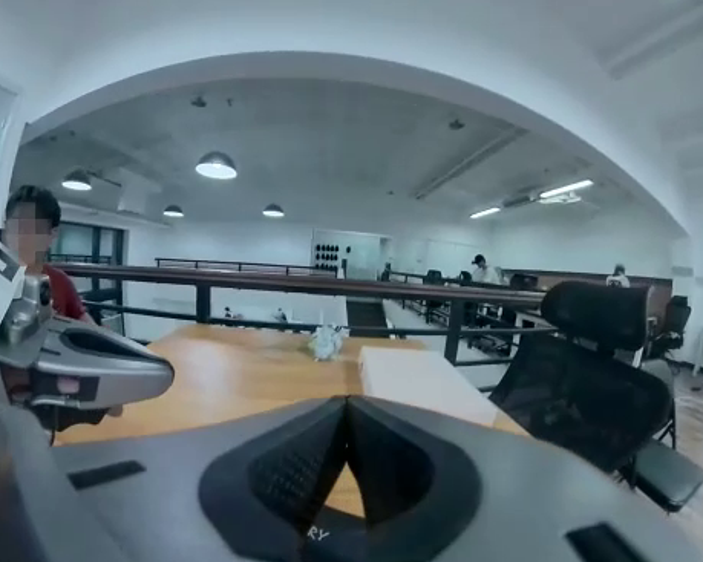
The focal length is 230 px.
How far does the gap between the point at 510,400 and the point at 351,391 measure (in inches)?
19.69

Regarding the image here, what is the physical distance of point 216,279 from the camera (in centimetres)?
95.4

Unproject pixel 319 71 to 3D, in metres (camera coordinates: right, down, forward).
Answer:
(-0.170, -1.145, 1.001)

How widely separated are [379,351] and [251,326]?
2.072 feet

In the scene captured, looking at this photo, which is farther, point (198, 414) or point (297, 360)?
point (297, 360)

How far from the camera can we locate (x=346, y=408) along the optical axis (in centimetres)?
9.9

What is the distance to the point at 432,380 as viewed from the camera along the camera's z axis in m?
0.48

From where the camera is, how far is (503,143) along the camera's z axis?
2834 mm

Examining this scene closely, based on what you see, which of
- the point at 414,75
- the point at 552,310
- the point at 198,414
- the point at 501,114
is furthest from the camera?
the point at 501,114

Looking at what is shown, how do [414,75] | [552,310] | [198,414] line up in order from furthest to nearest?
[414,75], [552,310], [198,414]

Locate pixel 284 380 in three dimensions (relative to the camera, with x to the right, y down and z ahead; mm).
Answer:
(-166, 247, 535)

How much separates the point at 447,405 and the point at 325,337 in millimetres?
408

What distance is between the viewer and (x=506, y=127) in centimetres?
252.6

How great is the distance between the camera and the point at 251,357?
638 mm

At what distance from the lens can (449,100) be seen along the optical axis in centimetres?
112.5

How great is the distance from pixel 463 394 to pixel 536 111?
1682 millimetres

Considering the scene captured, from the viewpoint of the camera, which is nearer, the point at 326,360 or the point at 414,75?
the point at 326,360

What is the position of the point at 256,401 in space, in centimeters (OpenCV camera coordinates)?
(-19.7, 25.3, 43.1)

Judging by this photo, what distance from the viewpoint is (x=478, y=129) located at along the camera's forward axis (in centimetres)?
270.8

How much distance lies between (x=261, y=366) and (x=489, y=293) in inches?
43.72

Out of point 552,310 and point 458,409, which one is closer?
point 458,409

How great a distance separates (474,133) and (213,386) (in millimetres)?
3955

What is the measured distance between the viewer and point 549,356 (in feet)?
1.81
